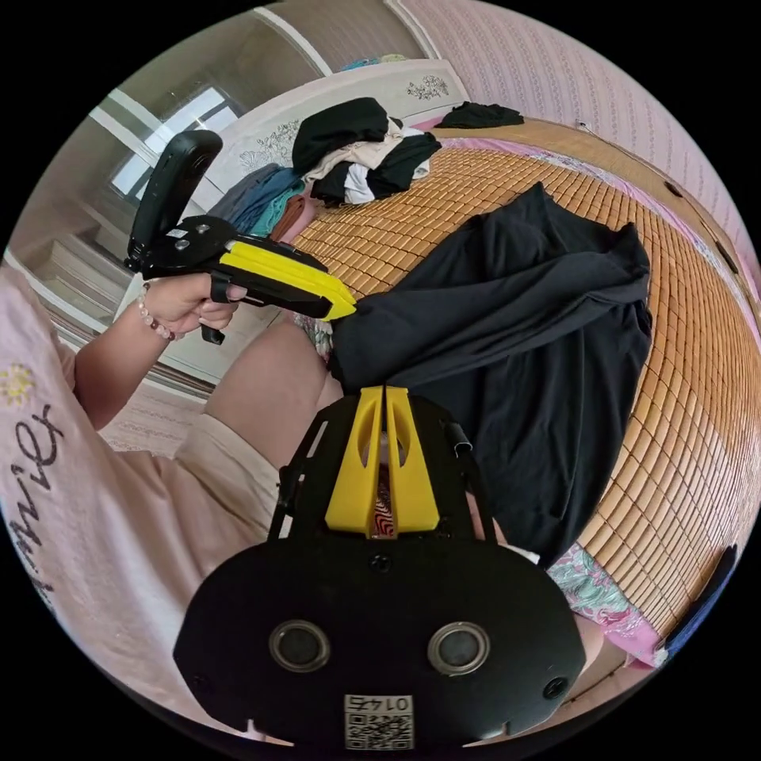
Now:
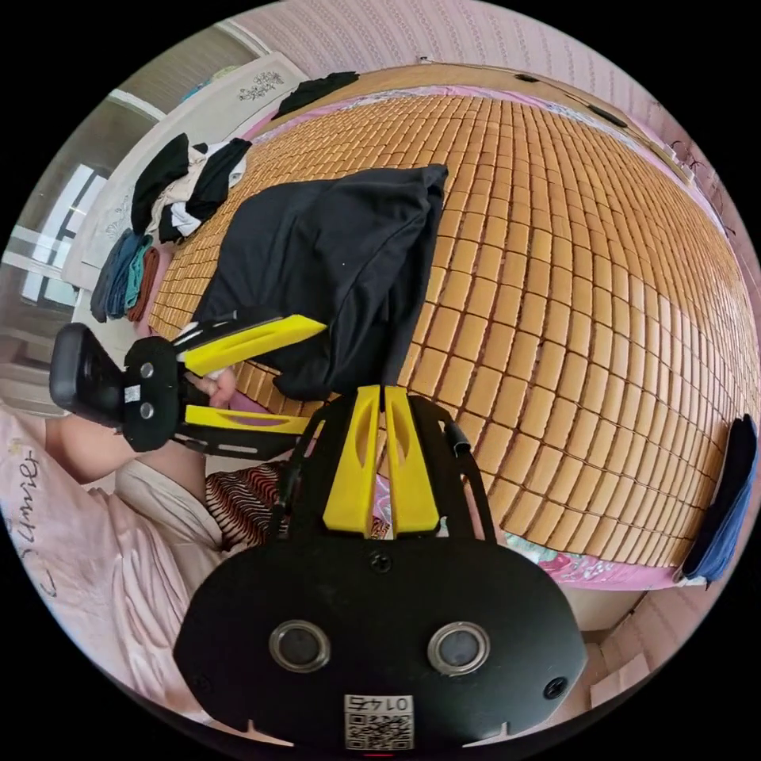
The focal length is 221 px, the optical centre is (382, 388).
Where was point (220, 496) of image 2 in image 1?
hidden
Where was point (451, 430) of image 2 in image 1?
on the gripper
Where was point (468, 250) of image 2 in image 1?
[664, 388]
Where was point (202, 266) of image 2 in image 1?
[384, 248]
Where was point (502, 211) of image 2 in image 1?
[681, 363]
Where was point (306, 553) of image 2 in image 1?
on the gripper
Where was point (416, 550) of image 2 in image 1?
on the gripper
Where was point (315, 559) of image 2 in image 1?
on the gripper
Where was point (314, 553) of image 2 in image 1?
on the gripper
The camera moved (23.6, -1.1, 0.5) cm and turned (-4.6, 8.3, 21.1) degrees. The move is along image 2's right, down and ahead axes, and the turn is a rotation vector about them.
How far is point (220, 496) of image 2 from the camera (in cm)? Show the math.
Match in image 1: hidden, so can't triangulate
Depth ≈ 31.1 cm
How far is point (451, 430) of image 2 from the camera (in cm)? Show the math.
Match in image 1: it moves with the camera, so can't triangulate
Depth ≈ 8.6 cm
